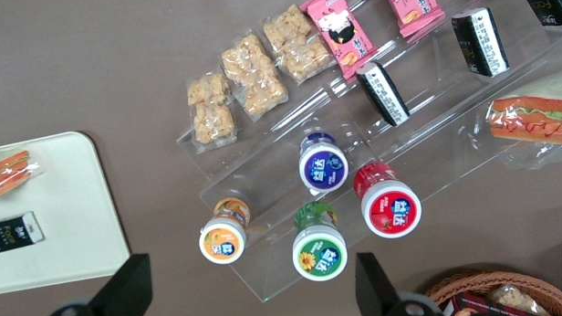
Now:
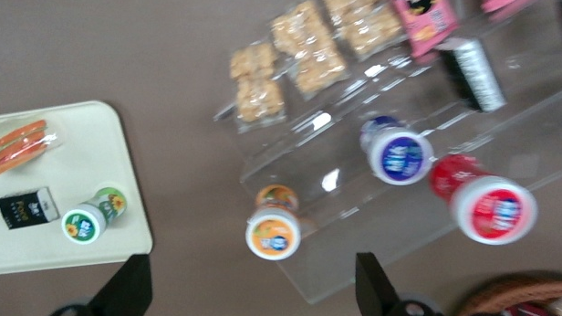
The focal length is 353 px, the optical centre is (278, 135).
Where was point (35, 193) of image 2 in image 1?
[20, 217]
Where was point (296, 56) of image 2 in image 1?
[243, 83]
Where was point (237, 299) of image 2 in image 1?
[211, 305]
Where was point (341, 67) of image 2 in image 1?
[279, 91]
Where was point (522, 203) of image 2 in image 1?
[409, 201]
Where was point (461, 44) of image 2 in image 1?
[370, 68]
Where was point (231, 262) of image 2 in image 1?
[203, 271]
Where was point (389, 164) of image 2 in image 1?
[315, 175]
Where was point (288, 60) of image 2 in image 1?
[237, 87]
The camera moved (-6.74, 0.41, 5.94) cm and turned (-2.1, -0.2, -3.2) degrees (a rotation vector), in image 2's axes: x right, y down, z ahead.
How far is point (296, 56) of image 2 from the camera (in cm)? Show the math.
In image 1: (243, 83)
Lens distortion: small
Without the rotation = (243, 83) rotated by (2.1, 0.2, 3.2) degrees = (247, 68)
Shift in x = 247 - 296 = -49 px
Pixels from centre = 247 - 278 = -31 px
Depth = (focal length * move right - pixels from centre * move ahead) / shift = (353 * (-6.74) - (-31) * 5.94) / (-49) = (-2379.22 - (-184.14)) / (-49) = -2195.08 / (-49) = 44.8 cm
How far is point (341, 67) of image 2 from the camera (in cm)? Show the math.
In image 1: (279, 91)
Lens distortion: small
Without the rotation = (279, 91) rotated by (2.1, 0.2, 3.2) degrees = (283, 78)
Shift in x = 283 - 341 = -58 px
Pixels from centre = 283 - 278 = 5 px
Depth = (focal length * move right - pixels from centre * move ahead) / shift = (353 * (-6.74) - 5 * 5.94) / (-58) = (-2379.22 - 29.7) / (-58) = -2408.92 / (-58) = 41.5 cm
